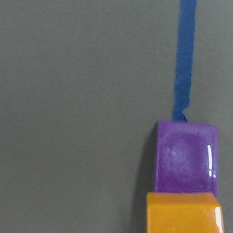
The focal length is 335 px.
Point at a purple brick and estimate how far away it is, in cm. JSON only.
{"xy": [186, 155], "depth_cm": 18.1}
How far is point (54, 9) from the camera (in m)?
0.192
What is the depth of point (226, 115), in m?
0.195
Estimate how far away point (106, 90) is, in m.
0.194
